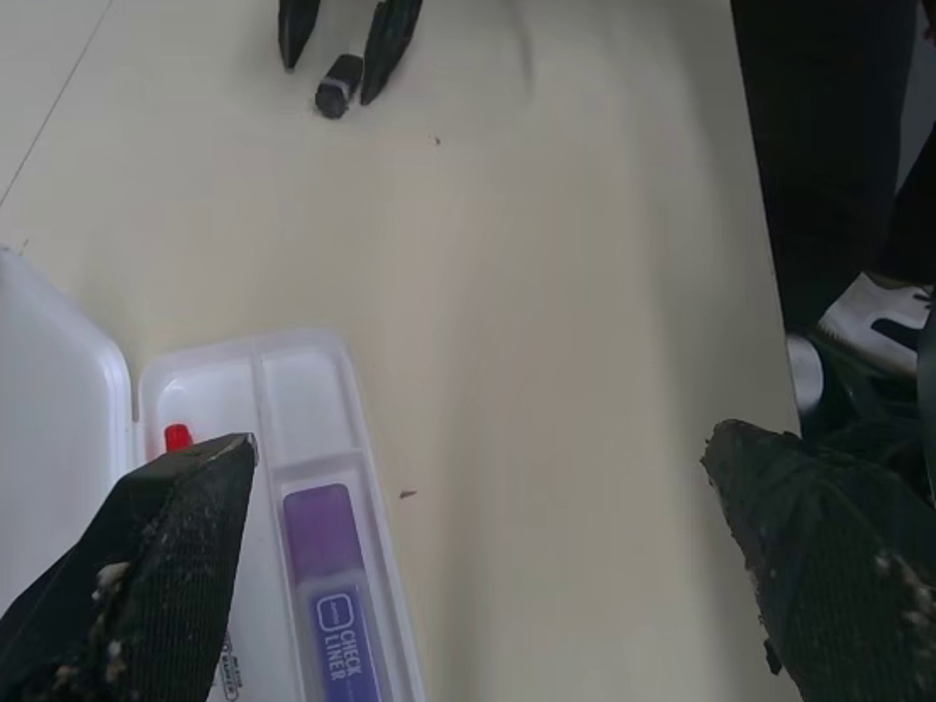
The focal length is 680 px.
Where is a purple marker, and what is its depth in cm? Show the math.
Location: (319, 519)
Endpoints: (313, 645), (371, 635)
Apparent size = sqrt((371 - 313)^2 + (645 - 635)^2) = 59 px
Physical size ≈ 2.1 cm
Depth = focal length * physical size / apparent size = 680 * 2.1 / 59 = 24.2 cm
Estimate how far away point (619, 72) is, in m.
0.393
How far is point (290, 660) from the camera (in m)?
0.237
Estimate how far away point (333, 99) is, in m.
0.366
